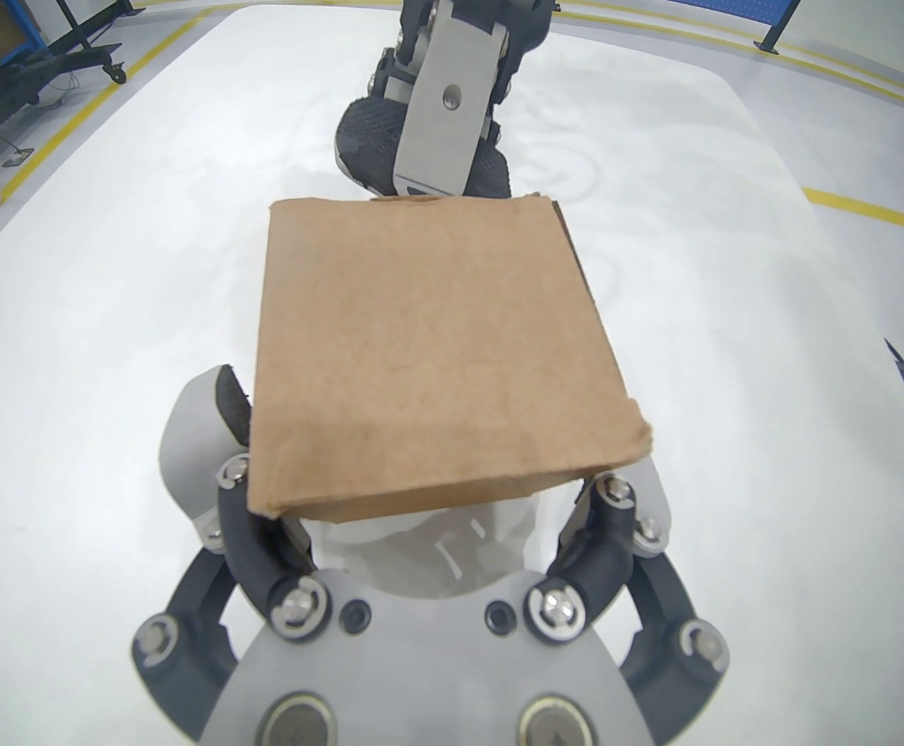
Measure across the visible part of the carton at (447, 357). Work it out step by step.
Actual span ≈ 8.4 cm
Edge pixels: (256, 361), (613, 355)
Span in the image = √((613 - 256)² + (361 - 355)²) = 357 px
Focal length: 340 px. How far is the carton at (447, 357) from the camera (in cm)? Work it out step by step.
Depth = focal length × actual span / span in the image = 340 × 8.4 / 357 = 8.0 cm
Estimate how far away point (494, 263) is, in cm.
9.0
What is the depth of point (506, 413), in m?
0.072
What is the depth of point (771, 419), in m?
0.165
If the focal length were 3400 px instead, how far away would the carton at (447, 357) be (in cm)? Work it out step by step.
Depth = focal length × actual span / span in the image = 3400 × 8.4 / 357 = 80.0 cm
